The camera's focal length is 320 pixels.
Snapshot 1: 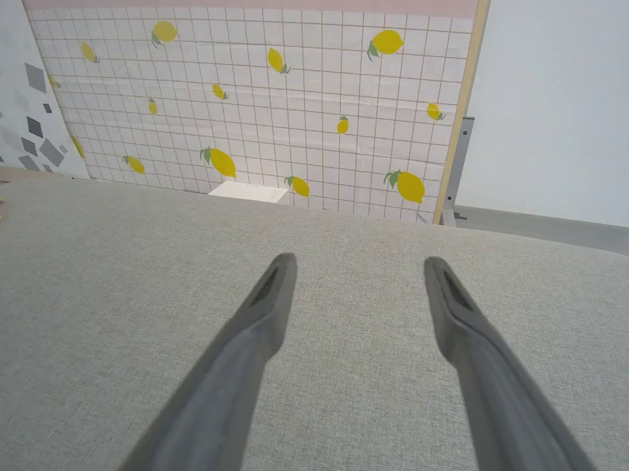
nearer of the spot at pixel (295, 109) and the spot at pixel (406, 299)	spot at pixel (406, 299)
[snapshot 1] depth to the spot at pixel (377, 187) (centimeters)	91.8
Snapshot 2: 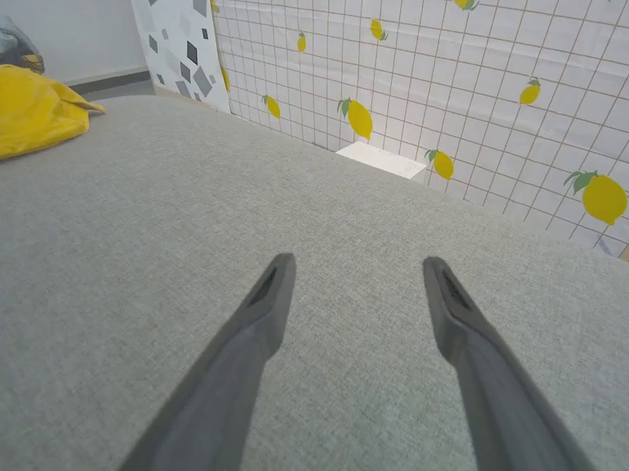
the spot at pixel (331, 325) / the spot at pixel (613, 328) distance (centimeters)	15.8
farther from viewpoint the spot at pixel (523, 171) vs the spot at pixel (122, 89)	spot at pixel (122, 89)
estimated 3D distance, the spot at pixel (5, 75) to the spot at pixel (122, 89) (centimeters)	159.6
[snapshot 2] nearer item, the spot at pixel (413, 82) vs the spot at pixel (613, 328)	spot at pixel (613, 328)
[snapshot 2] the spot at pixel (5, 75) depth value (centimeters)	32.2
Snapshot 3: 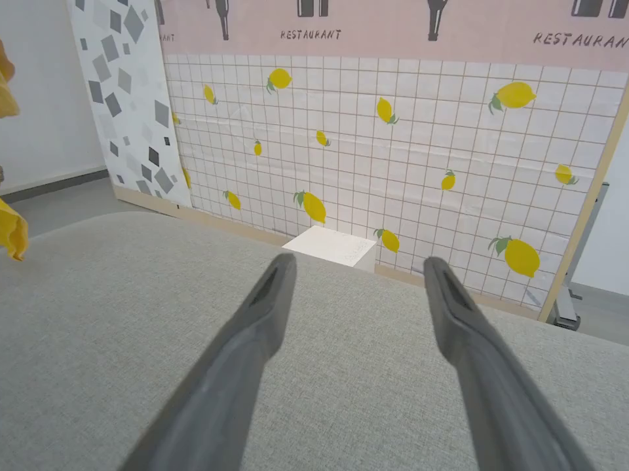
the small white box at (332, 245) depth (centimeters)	90.5
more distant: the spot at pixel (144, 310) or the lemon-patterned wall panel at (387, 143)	lemon-patterned wall panel at (387, 143)
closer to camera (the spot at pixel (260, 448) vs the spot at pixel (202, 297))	spot at pixel (260, 448)
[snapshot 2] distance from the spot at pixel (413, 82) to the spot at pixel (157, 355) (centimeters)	74.8
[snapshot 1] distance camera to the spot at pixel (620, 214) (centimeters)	90.2
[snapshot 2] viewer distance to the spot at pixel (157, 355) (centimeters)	15.2
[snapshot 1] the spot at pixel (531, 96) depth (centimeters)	82.3
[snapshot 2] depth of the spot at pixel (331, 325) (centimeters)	16.1
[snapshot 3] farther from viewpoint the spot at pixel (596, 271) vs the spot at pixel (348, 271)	spot at pixel (596, 271)
